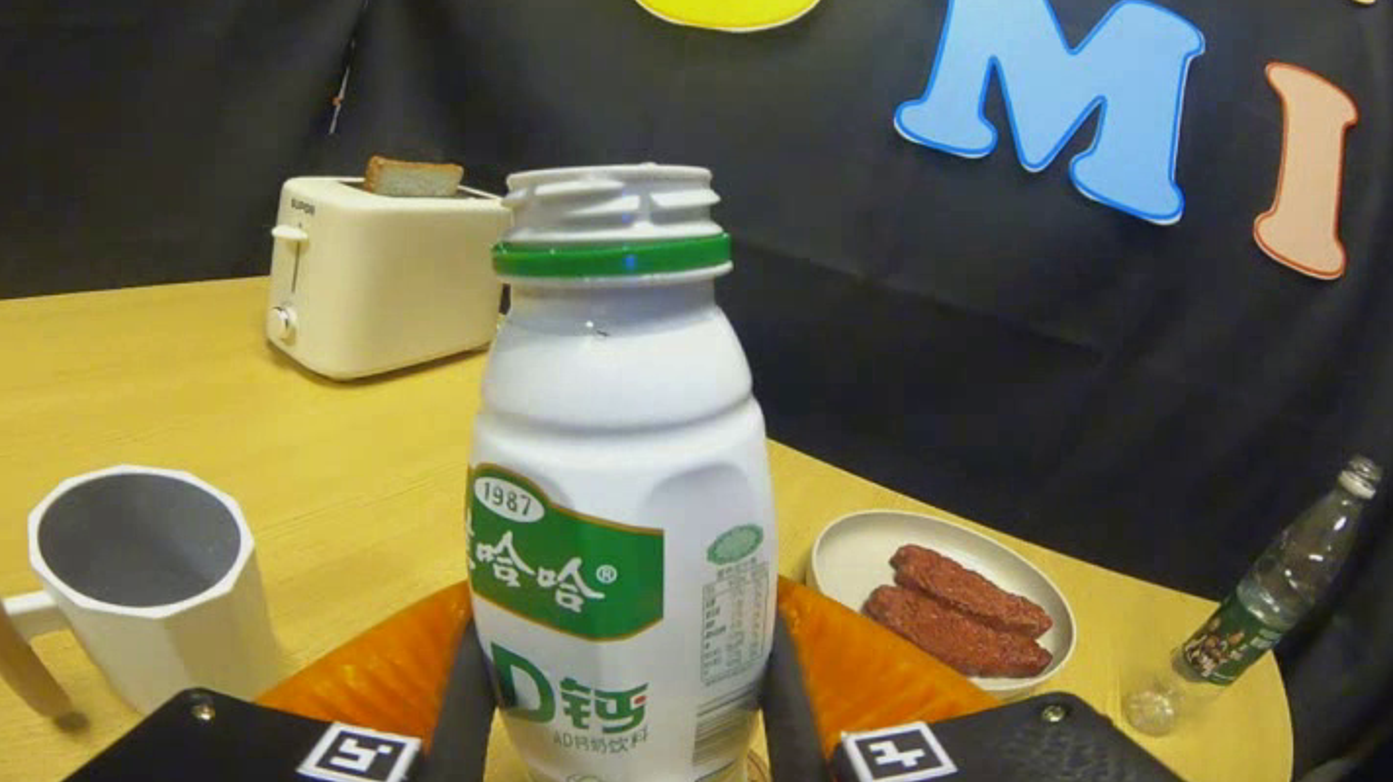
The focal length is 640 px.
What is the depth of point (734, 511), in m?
0.094
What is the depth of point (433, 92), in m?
1.016
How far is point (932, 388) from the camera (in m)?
0.706
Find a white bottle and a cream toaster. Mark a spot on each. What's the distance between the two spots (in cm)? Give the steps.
White bottle: pixel (623, 423), depth ≈ 8.7 cm
Cream toaster: pixel (378, 276), depth ≈ 53.9 cm
Offset in the image plane ≈ 24.2 cm
Depth offset = 53.9 - 8.7 = 45.2 cm
Distance = √(offset in the image plane² + depth offset²) = √(24.2² + 45.2²) = 51.3 cm
